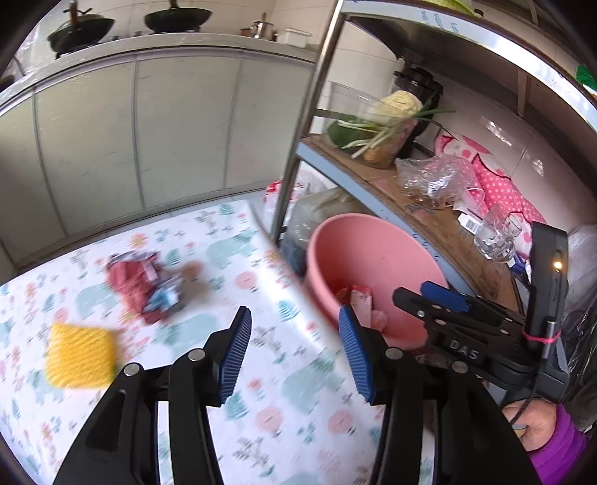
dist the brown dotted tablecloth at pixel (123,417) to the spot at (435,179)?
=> I can't find the brown dotted tablecloth in this picture.
How far off is the steel post at pixel (302,123) from whoever took this picture?
=> Its depth is about 49.2 centimetres.
Depth to the floral tablecloth at pixel (193,429), please.
=> It's about 4.3 centimetres away.
